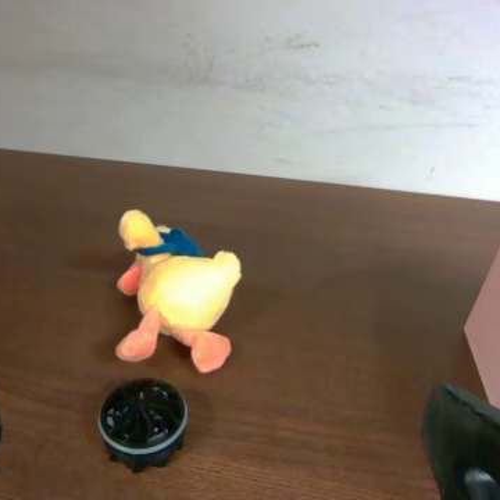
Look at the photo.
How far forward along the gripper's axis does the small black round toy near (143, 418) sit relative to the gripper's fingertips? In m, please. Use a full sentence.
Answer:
The forward distance from the fingertips along the approach axis to the small black round toy near (143, 418) is 0.119 m.
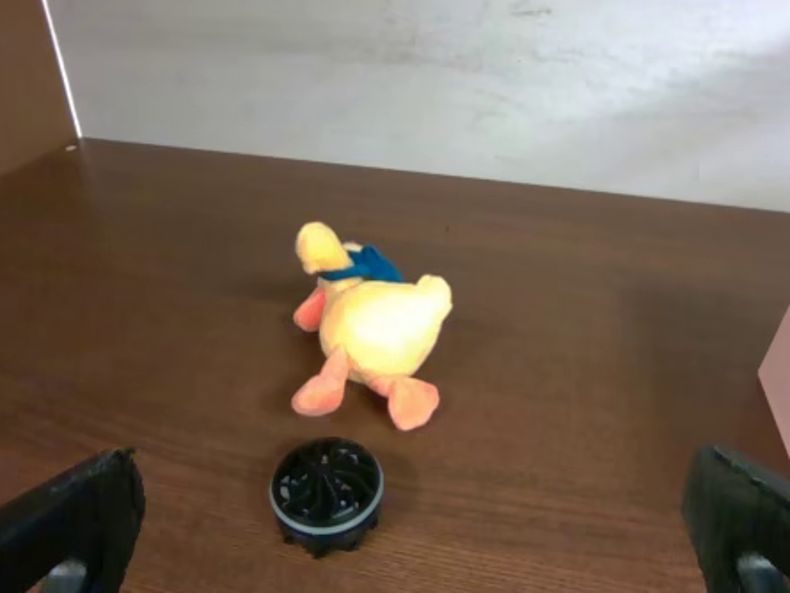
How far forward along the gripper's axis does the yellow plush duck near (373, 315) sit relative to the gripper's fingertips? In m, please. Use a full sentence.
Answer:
The forward distance from the fingertips along the approach axis to the yellow plush duck near (373, 315) is 0.209 m.
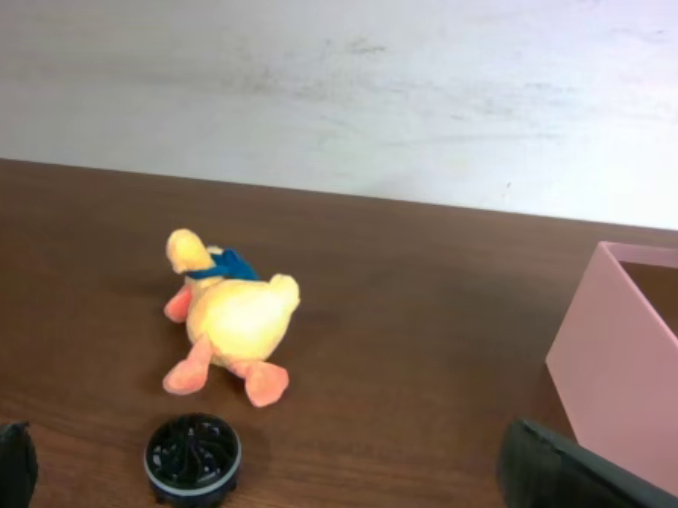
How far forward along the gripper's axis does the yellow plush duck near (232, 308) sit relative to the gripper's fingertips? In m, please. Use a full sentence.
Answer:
The forward distance from the fingertips along the approach axis to the yellow plush duck near (232, 308) is 0.209 m.
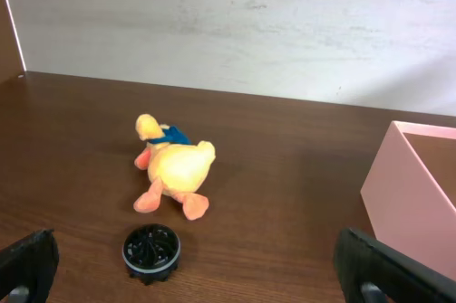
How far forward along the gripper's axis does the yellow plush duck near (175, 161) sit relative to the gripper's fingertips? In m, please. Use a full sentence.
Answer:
The forward distance from the fingertips along the approach axis to the yellow plush duck near (175, 161) is 0.209 m.
